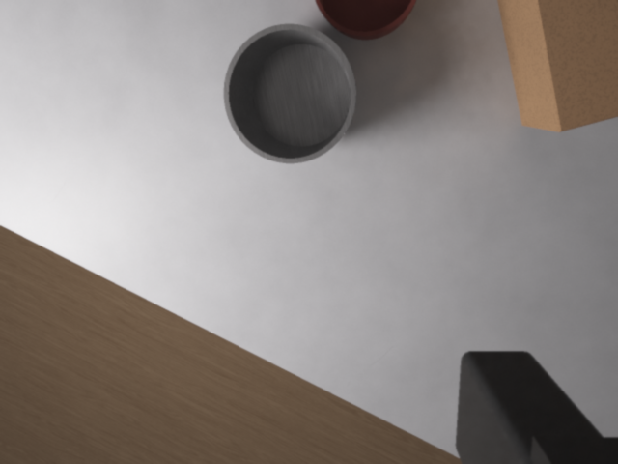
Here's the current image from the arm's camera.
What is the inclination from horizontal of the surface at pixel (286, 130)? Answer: 0 degrees
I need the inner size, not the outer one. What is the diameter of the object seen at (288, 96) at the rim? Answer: 78 mm
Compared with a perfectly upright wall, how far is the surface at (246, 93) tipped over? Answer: 7 degrees
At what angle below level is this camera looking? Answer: 73 degrees
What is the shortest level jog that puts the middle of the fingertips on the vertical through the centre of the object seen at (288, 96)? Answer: 66 mm
